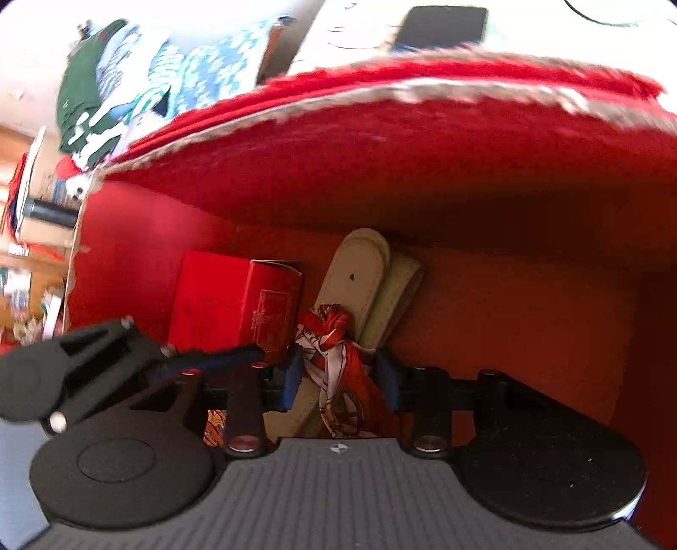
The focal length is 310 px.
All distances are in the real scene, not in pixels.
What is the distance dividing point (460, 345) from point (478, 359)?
0.50 inches

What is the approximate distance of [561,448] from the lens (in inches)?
1.84

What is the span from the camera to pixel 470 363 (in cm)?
15.1

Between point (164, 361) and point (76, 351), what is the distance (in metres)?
0.04

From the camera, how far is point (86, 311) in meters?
0.16

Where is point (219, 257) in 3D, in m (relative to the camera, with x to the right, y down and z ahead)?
(-0.077, -0.011, 0.194)

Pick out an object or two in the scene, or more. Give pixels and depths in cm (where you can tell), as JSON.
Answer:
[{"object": "large red box", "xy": [381, 85]}, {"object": "beige strap", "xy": [360, 270], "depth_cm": 15.5}, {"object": "black phone", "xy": [442, 23], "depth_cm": 18.6}, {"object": "small red carton", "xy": [228, 296], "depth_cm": 18.4}]

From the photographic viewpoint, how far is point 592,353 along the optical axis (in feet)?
0.39

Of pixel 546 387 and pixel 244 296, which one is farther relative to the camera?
pixel 244 296

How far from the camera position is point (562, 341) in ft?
0.42

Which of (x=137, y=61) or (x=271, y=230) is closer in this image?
(x=271, y=230)

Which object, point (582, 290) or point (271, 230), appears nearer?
point (582, 290)

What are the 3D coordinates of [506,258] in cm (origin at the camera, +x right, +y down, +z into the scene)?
(8.8, -0.9, 15.0)

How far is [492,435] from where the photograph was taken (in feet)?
0.18

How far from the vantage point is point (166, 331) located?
217 mm

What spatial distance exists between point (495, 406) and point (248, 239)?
0.22m

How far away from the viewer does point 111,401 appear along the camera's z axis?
0.305 ft

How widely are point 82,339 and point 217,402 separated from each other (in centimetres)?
7.6
